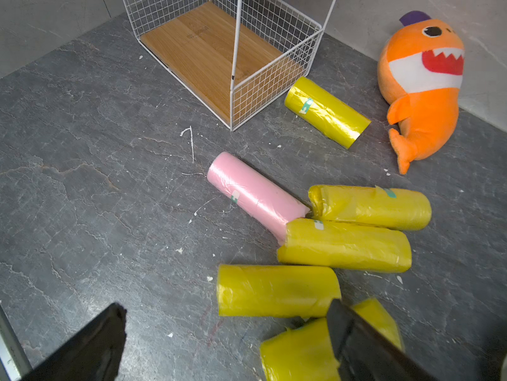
In this image, would the stray pink roll at (267, 203) be right or left of the orange plush shark at (421, 61)?
Answer:
left
How far should the yellow roll at (279, 291) move left/right, up/down and forward/back, in the camera's frame, to reach where the orange plush shark at (421, 61) is? (Unit: inches)
Answer:
8.9 right, 10.8 up, 3.3 forward
With an aperture of 3 inches, is the gripper wide enough for the stray pink roll at (267, 203)? Write 1 for yes and 0 for no.
Answer:
1
In the image, should the stray pink roll at (267, 203) move up or down to reach the orange plush shark at (421, 61)?
Answer:
up
